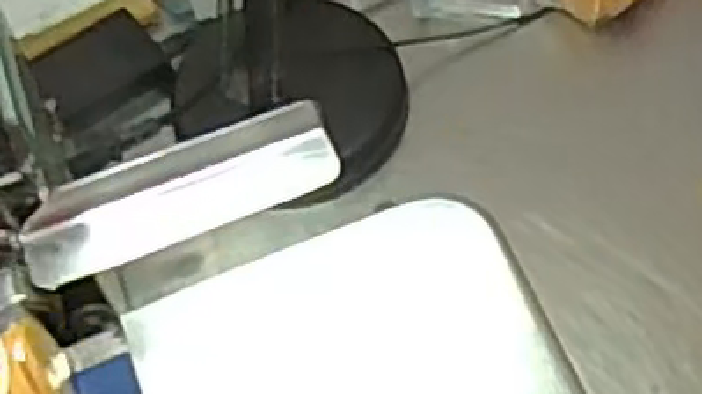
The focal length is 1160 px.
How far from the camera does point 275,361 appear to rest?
0.469 meters

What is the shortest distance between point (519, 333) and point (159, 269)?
287mm

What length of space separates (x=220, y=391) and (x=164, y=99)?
1.004 feet

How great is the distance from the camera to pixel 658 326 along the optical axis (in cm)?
63.9

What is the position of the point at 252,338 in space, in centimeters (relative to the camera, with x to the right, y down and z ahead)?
(-3.9, 5.6, 47.2)

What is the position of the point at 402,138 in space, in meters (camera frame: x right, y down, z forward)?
(0.032, -0.037, 0.723)

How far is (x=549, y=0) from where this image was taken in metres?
0.745

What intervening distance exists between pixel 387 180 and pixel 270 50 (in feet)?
0.409

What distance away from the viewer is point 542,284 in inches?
25.94

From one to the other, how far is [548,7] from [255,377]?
384 mm

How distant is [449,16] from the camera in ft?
2.533

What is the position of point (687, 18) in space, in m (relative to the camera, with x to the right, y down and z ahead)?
(0.223, -0.118, 0.752)

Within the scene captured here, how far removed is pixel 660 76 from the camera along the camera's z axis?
74.3 cm

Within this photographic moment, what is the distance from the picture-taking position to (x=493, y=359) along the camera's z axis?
46.2cm

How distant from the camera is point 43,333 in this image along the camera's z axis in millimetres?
457

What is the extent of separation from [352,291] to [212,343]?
6.0 centimetres

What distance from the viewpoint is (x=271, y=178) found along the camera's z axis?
19.67 inches
